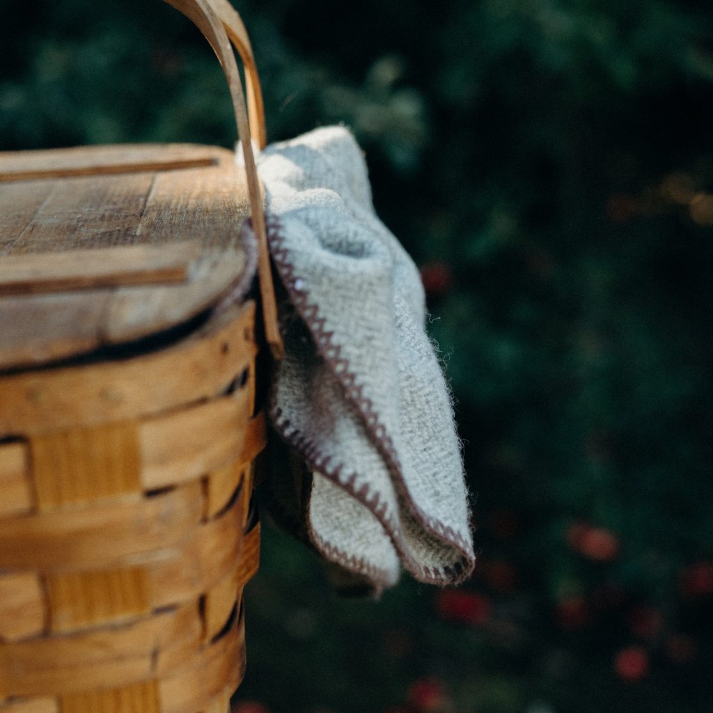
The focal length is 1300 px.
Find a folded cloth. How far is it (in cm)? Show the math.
Position in the image: (357, 377)
Opposite edges: (307, 134), (396, 580)
Size in pixels = √((396 − 307)² + (580 − 134)²) = 455 px
Real size ≈ 24.0 cm
Depth = focal length × real size ÷ size in pixels = 1300 × 24.0 ÷ 455 = 68.6 cm
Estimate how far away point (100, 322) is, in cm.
57.8
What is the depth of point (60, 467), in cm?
57.7
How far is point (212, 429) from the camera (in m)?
0.609
